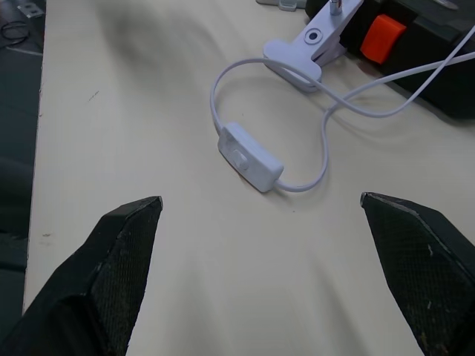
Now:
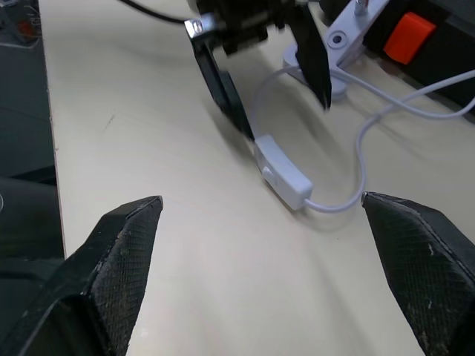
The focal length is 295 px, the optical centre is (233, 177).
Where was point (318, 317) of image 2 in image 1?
[266, 282]
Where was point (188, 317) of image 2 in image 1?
hidden
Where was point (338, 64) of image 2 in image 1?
[313, 59]
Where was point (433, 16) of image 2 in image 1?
[403, 17]
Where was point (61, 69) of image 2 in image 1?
[54, 53]
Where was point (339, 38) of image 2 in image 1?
[315, 35]
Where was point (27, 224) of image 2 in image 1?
[13, 204]
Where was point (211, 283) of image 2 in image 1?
[164, 243]
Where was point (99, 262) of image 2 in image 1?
on the gripper
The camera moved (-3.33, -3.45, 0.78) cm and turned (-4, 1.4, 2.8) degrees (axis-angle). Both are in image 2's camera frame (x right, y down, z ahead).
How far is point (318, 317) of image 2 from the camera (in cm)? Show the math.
Match in image 1: (266, 282)
Lens distortion: small
Corrected for the turn = (266, 282) rotated by (4, -1.4, -2.8) degrees = (263, 258)
Parallax in y = 258 − 317 = -59 px
Pixels from centre = 258 − 177 = 81 px
Depth = (focal length × move down − pixels from centre × move ahead) / parallax = (295 × (-3.45) − 81 × 0.78) / (-59) = (-1017.75 − 63.18) / (-59) = -1080.93 / (-59) = 18.3 cm
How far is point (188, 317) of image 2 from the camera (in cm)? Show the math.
Match in image 1: hidden, so can't triangulate
Estimated depth ≈ 16.9 cm
